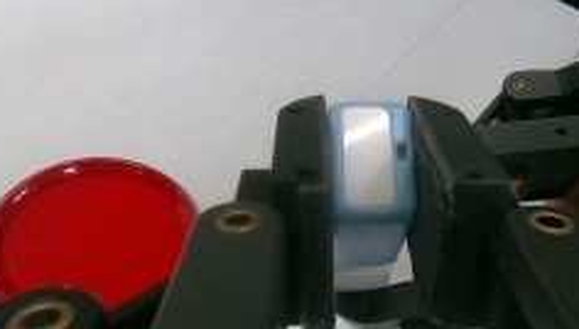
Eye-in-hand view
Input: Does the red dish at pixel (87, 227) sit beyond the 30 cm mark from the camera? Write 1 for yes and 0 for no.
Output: 0
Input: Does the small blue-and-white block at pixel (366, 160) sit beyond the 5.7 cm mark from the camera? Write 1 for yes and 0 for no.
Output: 1
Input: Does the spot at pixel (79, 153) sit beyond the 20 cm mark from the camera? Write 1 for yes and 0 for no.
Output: 1
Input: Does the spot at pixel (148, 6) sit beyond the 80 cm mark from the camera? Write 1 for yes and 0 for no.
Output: 0
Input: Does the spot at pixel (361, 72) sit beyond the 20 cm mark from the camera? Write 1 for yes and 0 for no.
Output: 1
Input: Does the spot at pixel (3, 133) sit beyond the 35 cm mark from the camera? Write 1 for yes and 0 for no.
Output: 0
